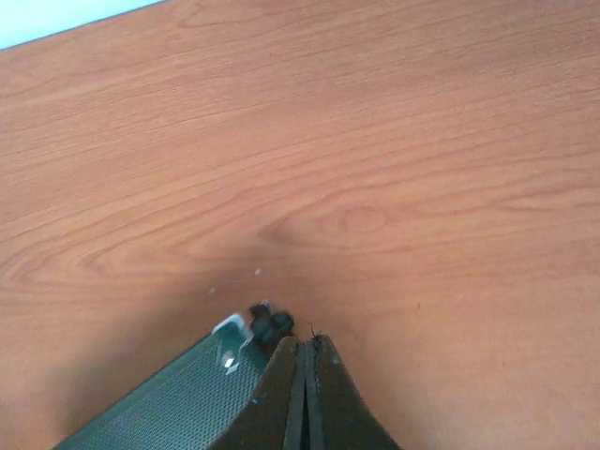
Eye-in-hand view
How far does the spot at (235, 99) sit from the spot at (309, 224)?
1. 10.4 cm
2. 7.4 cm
1

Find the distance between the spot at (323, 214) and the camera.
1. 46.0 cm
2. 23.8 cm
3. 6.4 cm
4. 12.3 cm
2

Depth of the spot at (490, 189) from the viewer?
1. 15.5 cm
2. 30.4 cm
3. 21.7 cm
3

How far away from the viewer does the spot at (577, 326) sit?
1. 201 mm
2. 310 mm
1

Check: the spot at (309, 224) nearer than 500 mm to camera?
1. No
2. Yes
2

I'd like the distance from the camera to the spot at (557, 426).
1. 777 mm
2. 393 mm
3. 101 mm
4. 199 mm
4

